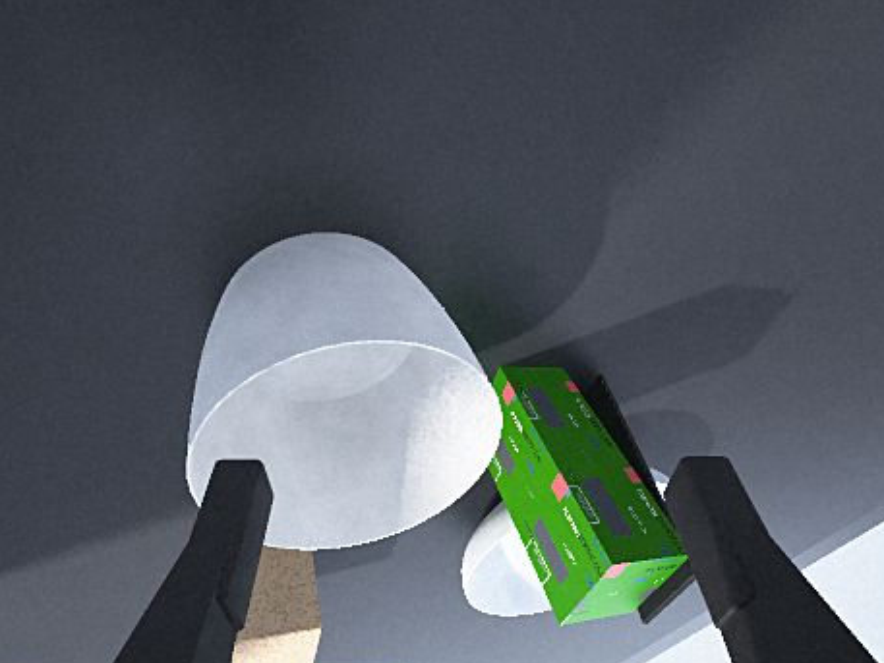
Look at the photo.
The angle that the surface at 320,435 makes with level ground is 81 deg.
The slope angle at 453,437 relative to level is 87 deg.
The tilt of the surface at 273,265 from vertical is 9 deg.
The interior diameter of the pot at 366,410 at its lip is 5.0 in.
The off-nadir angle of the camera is 42 deg.
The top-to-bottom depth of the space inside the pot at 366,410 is 3.6 in.
